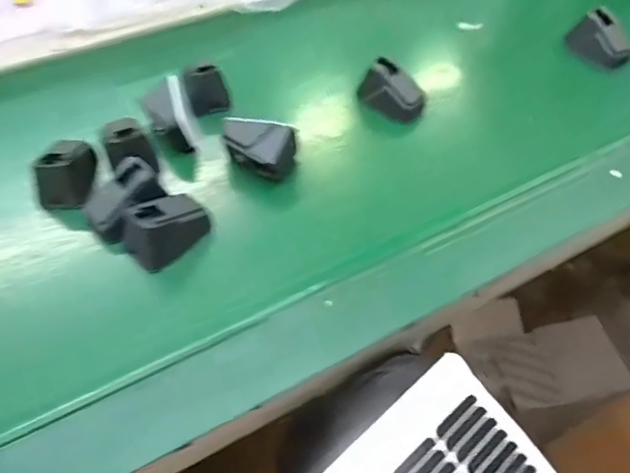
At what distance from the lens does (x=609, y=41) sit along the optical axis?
0.563 meters

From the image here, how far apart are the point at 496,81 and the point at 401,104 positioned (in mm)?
752

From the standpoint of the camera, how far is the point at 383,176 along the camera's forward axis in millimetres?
1338

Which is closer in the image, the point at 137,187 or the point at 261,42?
the point at 137,187

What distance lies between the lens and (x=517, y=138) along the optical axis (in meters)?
1.161

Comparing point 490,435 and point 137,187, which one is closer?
point 490,435

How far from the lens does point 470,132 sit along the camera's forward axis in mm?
1224

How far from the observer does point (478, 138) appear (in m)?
1.219

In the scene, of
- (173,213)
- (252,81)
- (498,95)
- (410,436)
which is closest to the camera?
(410,436)

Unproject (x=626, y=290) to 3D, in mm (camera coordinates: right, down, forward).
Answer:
(717, 124, 1182)

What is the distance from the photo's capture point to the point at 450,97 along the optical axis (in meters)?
1.218

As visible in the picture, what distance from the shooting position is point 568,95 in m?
1.049

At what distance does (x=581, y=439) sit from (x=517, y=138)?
671mm

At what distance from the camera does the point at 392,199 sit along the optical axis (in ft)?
4.415

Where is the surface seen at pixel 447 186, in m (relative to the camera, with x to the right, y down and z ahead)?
(0.338, -0.129, 1.287)

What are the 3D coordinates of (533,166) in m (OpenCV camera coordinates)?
(0.499, -0.160, 1.161)

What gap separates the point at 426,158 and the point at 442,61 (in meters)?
0.234

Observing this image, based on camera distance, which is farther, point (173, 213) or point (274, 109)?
point (274, 109)

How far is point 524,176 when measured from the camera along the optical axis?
46.62 inches

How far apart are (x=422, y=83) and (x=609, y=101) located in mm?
409

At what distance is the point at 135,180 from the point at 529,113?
97.8cm

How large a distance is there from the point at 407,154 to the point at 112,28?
0.872 metres

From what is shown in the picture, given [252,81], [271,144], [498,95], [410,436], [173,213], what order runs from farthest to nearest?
[252,81] > [498,95] > [271,144] > [173,213] > [410,436]
